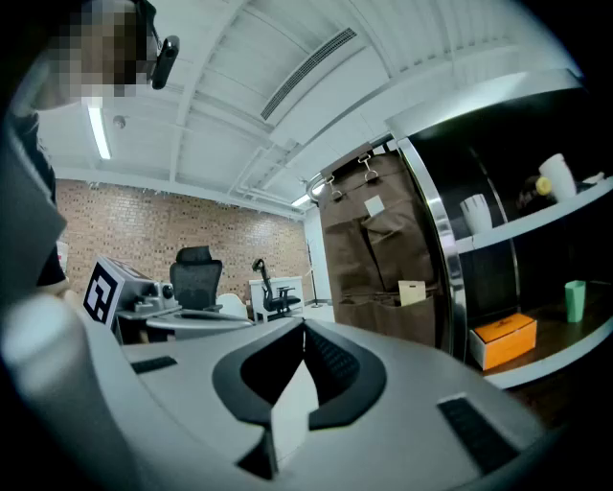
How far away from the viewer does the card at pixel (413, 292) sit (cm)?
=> 23.1 cm
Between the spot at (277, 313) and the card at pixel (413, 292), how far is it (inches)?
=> 94.4 in
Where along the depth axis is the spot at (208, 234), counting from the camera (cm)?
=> 233.4 cm
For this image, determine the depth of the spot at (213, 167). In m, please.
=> 1.945 m
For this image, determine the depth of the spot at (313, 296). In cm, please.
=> 351.4 cm
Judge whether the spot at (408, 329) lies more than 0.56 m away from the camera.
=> No
